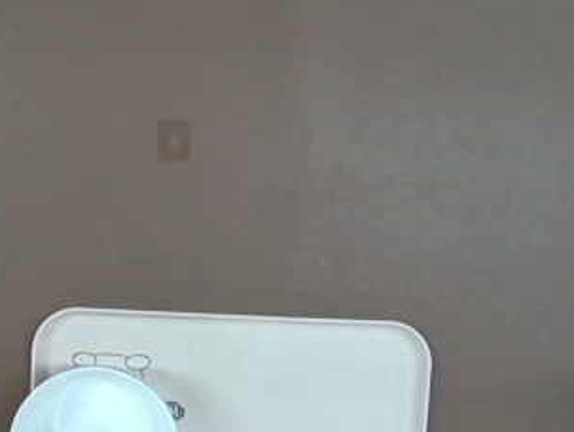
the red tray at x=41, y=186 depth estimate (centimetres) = not in view
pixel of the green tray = not in this picture
beige rounded tray in view = yes
